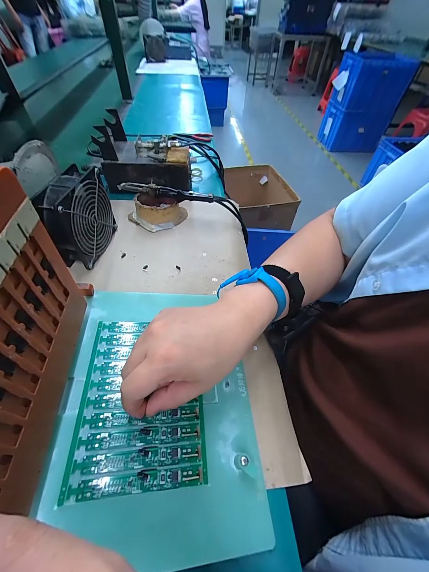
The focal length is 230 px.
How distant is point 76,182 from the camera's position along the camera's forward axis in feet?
1.08

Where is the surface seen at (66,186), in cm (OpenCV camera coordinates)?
(-20.3, -13.6, 32.1)

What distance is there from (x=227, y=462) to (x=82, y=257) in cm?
33.7

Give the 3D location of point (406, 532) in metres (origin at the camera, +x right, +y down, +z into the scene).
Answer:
(0.159, 0.204, 0.194)

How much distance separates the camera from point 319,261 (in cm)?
31.9

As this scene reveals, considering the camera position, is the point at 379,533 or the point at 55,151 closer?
the point at 379,533

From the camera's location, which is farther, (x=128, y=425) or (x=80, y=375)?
(x=80, y=375)

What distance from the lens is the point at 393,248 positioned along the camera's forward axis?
234 millimetres

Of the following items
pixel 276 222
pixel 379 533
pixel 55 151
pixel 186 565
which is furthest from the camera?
pixel 276 222

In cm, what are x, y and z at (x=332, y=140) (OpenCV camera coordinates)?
(116.1, -143.2, 230.2)

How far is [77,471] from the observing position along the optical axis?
0.649ft

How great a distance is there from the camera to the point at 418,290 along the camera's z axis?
20.5 centimetres

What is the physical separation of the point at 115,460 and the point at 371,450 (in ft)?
0.77

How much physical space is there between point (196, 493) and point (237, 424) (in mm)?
67

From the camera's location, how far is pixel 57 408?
22.1 centimetres

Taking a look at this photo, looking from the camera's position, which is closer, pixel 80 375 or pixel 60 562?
pixel 60 562

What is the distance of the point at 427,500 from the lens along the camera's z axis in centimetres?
17.1

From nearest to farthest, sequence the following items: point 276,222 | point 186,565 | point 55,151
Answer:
point 186,565 < point 55,151 < point 276,222

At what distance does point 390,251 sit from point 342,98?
2.67m

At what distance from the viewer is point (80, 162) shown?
690 millimetres

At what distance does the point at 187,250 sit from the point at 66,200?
19.1 centimetres

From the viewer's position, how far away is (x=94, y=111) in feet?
2.80

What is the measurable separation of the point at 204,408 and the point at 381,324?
0.679 ft
